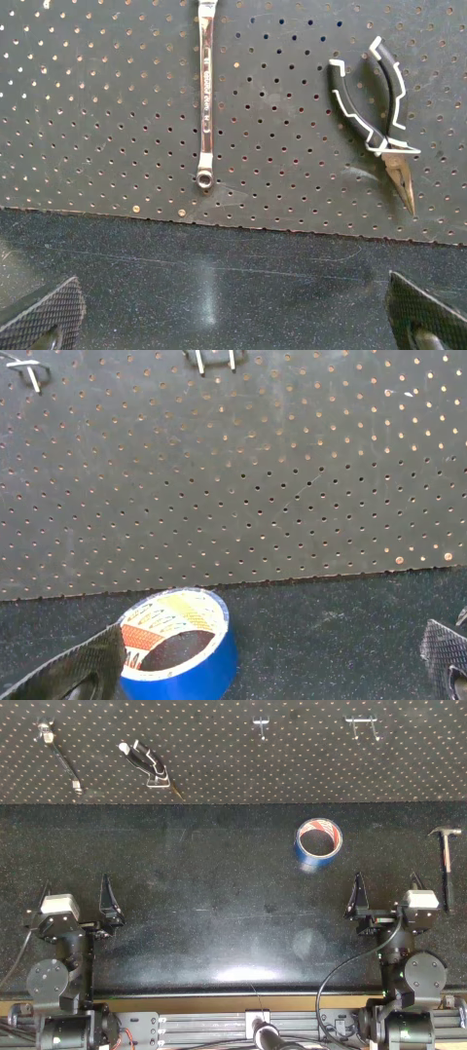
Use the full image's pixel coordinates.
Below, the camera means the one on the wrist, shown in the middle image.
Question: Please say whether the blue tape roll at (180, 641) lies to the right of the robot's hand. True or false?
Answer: False.

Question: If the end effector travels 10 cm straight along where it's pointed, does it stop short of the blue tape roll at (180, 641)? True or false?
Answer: True.

